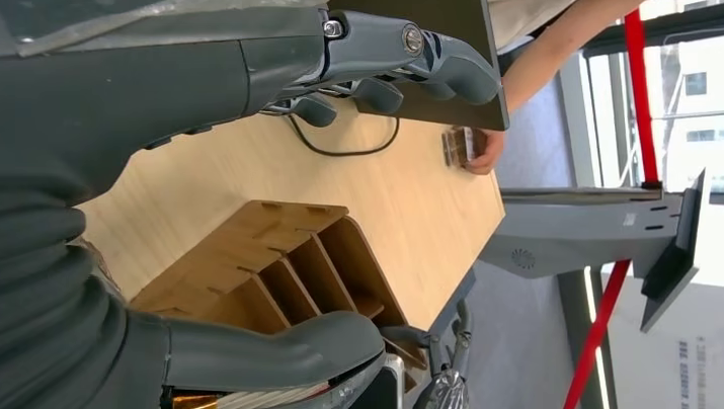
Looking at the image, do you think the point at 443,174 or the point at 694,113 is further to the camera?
the point at 694,113

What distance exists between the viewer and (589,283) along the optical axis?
2.345m

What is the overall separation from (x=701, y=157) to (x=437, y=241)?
8.528 feet

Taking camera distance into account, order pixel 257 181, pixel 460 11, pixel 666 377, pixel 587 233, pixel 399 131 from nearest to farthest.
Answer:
pixel 460 11 → pixel 257 181 → pixel 399 131 → pixel 587 233 → pixel 666 377

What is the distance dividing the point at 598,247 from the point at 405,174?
2.440 feet

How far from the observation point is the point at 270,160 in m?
0.360

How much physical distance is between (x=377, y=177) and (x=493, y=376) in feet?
5.290

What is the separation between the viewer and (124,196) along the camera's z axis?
27.6cm

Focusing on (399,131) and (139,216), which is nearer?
(139,216)

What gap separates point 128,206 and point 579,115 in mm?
2551

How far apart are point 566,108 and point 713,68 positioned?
0.751 metres

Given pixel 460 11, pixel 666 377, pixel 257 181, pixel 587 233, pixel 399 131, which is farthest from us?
pixel 666 377

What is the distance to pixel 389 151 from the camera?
0.475 meters

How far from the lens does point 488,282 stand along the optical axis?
1755 millimetres

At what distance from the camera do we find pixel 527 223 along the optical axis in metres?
1.176

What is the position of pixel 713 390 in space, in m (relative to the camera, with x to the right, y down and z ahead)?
(1.645, 0.870, 1.968)

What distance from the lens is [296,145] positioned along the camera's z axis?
14.91 inches

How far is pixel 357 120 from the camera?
43.6cm

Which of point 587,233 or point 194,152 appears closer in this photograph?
point 194,152

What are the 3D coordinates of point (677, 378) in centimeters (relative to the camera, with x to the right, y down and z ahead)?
(153.1, 84.2, 204.5)

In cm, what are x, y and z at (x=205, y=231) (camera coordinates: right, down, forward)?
(-11.2, 1.9, 31.8)

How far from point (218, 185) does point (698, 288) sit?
2.261 m

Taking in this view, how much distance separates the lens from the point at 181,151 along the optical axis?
304mm
